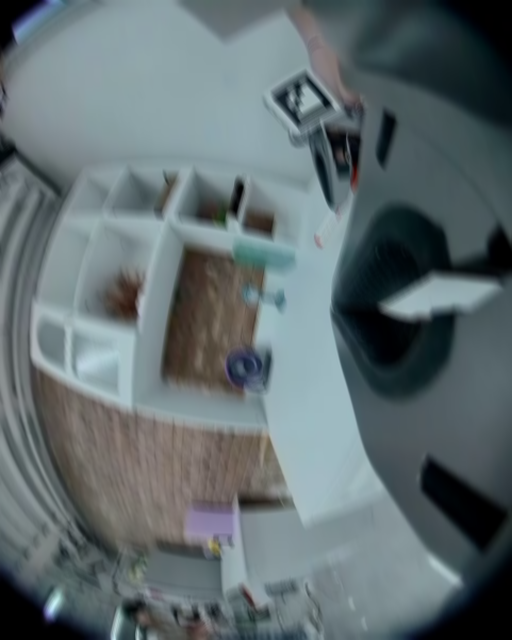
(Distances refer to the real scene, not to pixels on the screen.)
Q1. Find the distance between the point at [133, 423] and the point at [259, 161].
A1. 1593mm

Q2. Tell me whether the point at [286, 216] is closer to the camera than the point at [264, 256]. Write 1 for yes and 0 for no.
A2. 0

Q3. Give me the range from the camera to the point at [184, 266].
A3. 785mm

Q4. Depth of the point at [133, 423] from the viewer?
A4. 734mm

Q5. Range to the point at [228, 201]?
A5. 684mm

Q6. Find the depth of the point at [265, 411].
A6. 635mm

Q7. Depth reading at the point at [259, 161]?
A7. 584mm

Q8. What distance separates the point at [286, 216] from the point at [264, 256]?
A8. 350mm

